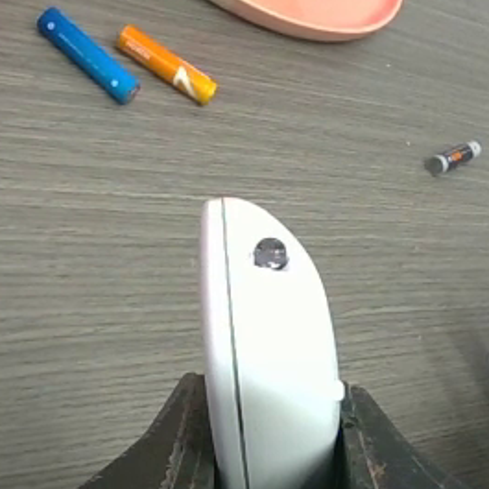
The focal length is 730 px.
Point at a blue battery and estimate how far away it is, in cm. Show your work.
Pixel: (58, 26)
Opposite edges: (42, 14), (134, 97)
Apparent span = sqrt((134 - 42)**2 + (97 - 14)**2) = 124 px
Real span ~ 4.4 cm
Distance from the camera = focal length * real span / apparent span = 730 * 4.4 / 124 = 25.9 cm
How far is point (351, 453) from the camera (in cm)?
10.7
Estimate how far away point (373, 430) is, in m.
0.117
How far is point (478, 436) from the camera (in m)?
0.294
